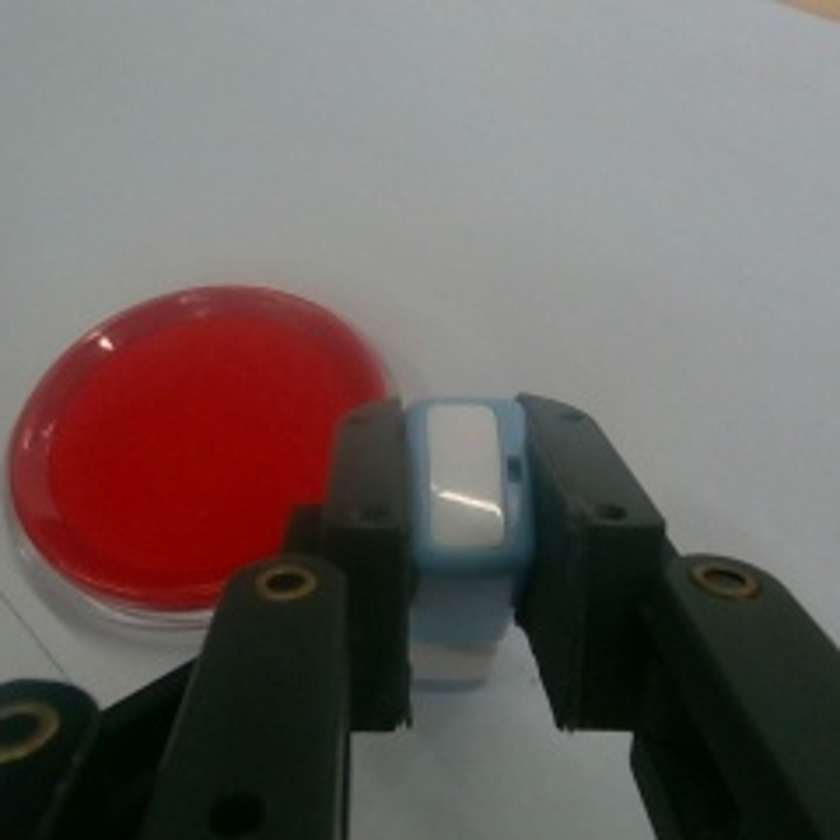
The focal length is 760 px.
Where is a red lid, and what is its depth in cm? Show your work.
Position in the image: (183, 411)
Edges: (63, 575), (300, 299)
Apparent size = sqrt((300 - 63)**2 + (575 - 299)**2) = 364 px
True size ~ 7.4 cm
Distance from the camera = focal length * true size / apparent size = 760 * 7.4 / 364 = 15.5 cm
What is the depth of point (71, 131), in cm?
23.8
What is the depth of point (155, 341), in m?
0.168
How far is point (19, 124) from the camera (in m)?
0.242
